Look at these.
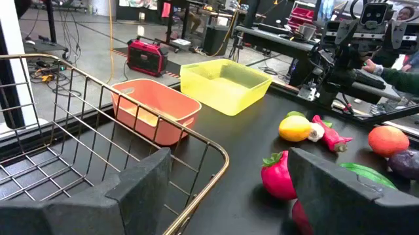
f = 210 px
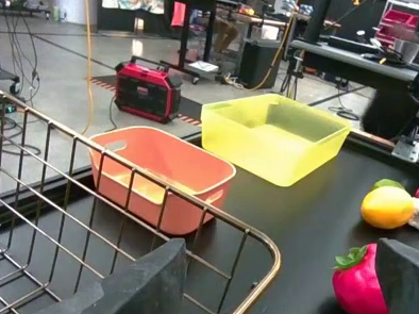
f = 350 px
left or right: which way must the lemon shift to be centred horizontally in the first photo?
left
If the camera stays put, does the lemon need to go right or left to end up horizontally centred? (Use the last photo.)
left
